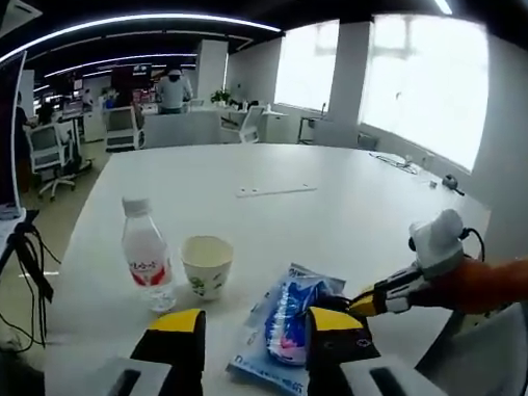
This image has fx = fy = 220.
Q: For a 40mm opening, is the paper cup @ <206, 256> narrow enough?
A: No
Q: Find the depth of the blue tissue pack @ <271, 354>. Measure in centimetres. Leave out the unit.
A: 22.8
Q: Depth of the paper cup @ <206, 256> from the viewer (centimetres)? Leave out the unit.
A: 30.9
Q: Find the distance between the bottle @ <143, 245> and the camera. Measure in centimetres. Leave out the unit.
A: 21.4
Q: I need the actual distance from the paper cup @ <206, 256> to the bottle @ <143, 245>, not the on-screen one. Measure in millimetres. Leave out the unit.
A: 110
